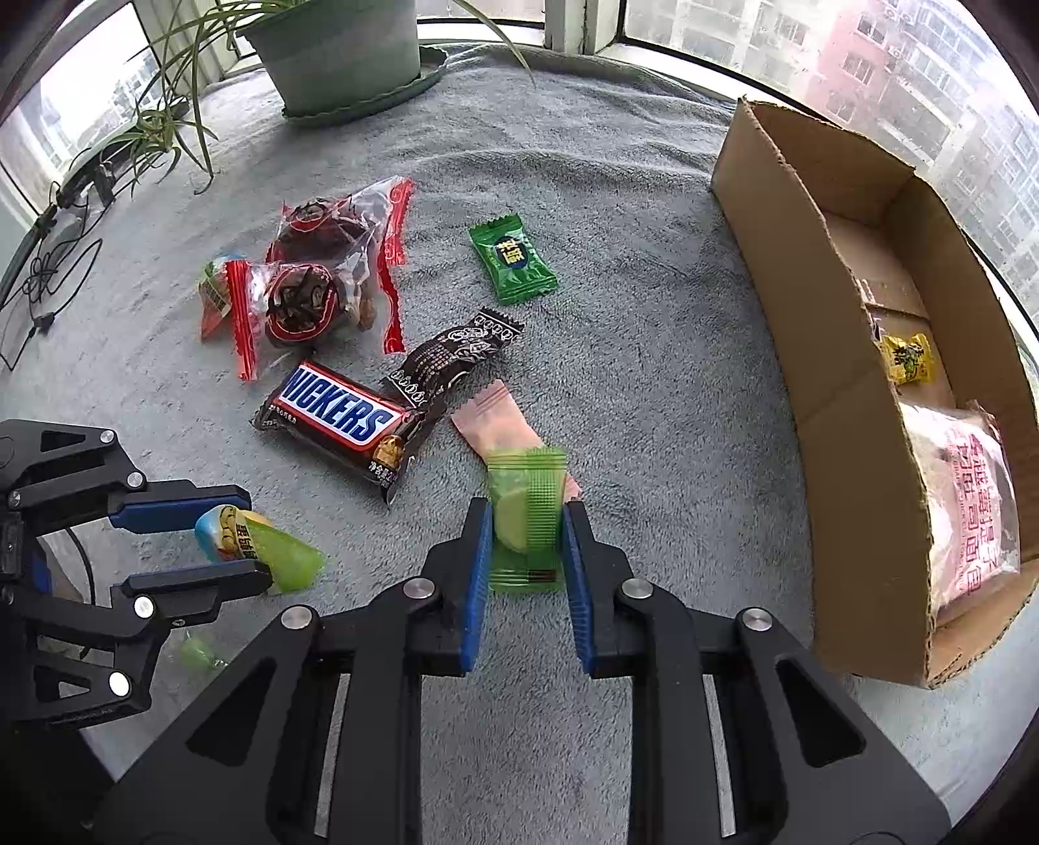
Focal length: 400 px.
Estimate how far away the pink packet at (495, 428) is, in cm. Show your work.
Real size ≈ 2.1 cm
Edge pixels: (470, 445), (521, 411)
Apparent size = √((521 - 470)² + (445 - 411)²) = 61 px
Distance = focal length · real size / apparent size = 400 · 2.1 / 61 = 13.8 cm
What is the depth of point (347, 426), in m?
0.12
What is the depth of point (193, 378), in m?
0.15
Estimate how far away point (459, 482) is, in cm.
13.3
